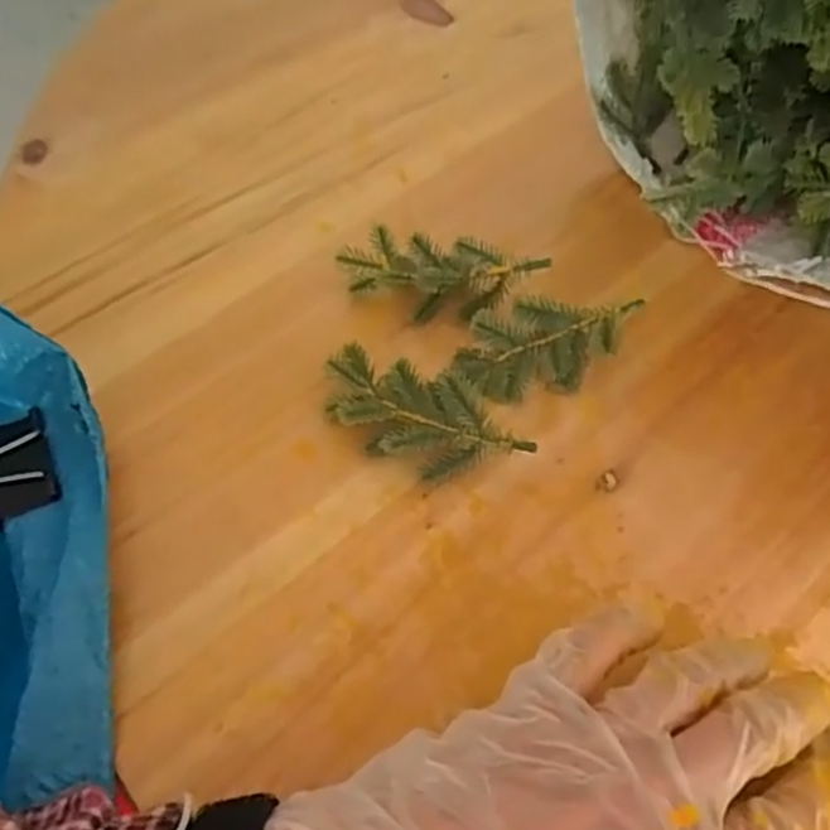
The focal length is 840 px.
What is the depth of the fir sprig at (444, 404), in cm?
33.6
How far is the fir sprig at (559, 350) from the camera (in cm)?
35.7
